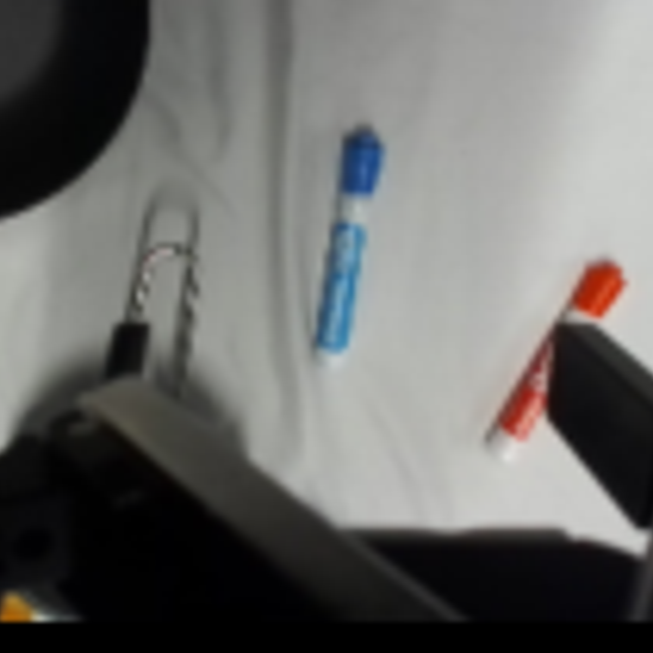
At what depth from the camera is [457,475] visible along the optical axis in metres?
0.483

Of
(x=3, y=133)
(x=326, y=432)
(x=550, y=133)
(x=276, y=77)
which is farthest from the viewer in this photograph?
(x=326, y=432)

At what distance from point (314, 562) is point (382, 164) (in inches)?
13.13

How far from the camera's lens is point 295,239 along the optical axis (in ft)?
1.307

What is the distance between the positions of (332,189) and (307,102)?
48 millimetres

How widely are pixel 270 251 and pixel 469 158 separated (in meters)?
0.115

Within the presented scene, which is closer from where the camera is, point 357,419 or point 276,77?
point 276,77

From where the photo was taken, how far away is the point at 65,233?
367mm

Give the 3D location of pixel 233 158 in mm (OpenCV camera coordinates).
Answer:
(-47, -85, 373)

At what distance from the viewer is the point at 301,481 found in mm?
459

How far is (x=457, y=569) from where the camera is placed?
89mm

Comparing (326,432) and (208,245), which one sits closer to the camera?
(208,245)

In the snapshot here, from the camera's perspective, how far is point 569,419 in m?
0.151

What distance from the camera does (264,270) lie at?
15.80 inches

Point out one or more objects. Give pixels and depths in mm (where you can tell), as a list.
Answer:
- metal clip (164, 282): 389 mm
- short orange-red stick (550, 351)

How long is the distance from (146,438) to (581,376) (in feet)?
0.273

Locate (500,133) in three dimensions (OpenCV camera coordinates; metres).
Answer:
(0.089, -0.101, 0.403)

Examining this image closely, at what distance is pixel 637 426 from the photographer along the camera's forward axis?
0.130m
